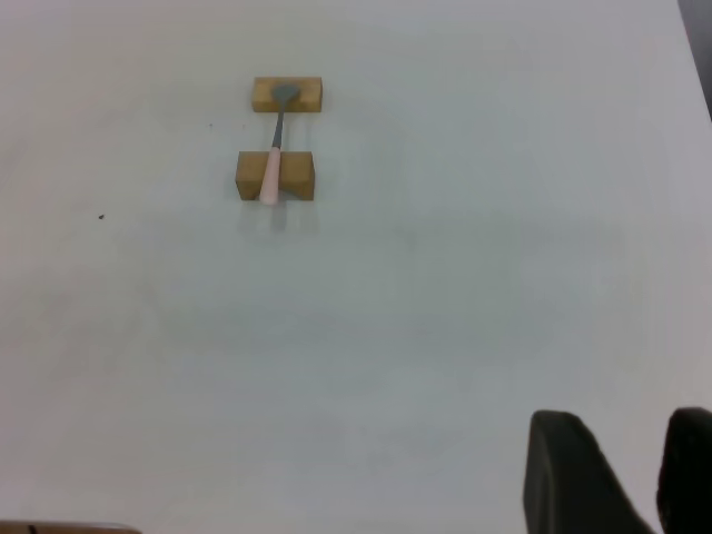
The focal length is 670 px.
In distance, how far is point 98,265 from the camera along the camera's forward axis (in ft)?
1.786

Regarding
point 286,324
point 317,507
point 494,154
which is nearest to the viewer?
point 317,507

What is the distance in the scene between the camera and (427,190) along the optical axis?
0.570m

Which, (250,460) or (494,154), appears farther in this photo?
(494,154)

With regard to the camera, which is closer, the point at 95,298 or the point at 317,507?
the point at 317,507

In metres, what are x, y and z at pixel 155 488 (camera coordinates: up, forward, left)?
(-0.146, 0.460, 0.131)

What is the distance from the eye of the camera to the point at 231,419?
1.578ft

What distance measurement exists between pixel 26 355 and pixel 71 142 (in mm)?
202

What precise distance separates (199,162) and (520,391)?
1.075 feet

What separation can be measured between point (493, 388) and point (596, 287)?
0.118m

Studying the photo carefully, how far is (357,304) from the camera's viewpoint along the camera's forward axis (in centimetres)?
52.1

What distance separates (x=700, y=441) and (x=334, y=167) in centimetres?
49.0

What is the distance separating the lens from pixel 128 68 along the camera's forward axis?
647 millimetres

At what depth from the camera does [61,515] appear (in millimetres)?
454

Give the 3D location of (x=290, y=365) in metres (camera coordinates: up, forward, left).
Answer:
(-0.068, 0.499, 0.043)

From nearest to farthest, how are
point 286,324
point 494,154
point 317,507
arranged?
point 317,507 < point 286,324 < point 494,154

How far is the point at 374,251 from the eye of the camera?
54.3 cm

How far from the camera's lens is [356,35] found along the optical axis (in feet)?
2.165

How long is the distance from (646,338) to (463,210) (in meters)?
0.170

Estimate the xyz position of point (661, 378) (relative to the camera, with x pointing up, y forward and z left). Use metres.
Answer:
(-0.075, 0.485, -0.221)

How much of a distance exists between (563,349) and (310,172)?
0.782ft

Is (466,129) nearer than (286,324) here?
No

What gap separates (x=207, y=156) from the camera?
23.41 inches
